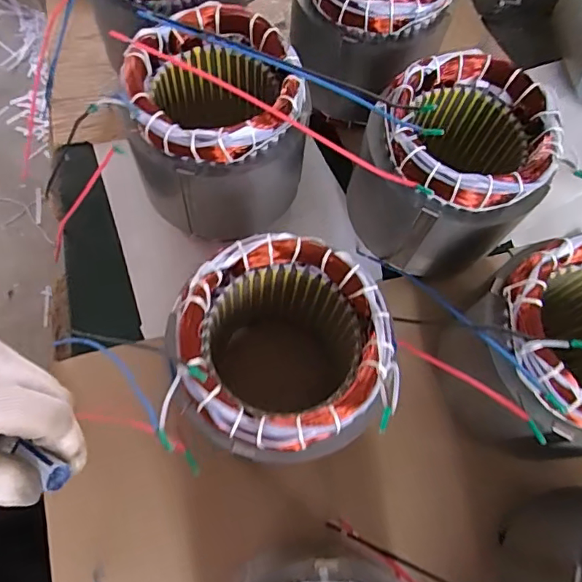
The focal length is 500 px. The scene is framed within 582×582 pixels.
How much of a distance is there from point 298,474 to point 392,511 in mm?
85

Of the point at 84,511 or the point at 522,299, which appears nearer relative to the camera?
the point at 522,299

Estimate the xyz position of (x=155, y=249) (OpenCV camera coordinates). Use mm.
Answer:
(-141, -44, 526)

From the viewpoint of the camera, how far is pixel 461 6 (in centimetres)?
66.2

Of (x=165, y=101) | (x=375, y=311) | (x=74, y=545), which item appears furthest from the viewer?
(x=165, y=101)

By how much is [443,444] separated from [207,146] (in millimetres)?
327

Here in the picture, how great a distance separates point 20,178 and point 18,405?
4.795 feet

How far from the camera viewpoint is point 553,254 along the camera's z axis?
1.173 ft

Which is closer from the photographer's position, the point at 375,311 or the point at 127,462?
the point at 375,311

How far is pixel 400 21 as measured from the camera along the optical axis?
45.2 centimetres

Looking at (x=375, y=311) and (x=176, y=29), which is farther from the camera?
(x=176, y=29)

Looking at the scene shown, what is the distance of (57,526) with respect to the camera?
423mm

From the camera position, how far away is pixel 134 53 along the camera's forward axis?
0.399 m

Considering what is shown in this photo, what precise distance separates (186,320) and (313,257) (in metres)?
0.095

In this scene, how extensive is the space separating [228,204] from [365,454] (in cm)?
29.5

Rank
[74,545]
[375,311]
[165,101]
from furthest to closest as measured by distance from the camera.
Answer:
[165,101]
[74,545]
[375,311]

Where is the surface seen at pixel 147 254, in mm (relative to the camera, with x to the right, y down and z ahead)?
(-148, -37, 521)

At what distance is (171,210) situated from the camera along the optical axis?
53.9 cm

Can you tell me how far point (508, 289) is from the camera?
0.356m

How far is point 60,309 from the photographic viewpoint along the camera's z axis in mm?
491

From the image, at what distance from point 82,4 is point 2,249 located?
105.5cm

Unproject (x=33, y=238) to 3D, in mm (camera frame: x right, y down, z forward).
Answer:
(-740, -150, 1449)

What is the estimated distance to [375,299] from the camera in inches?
12.97
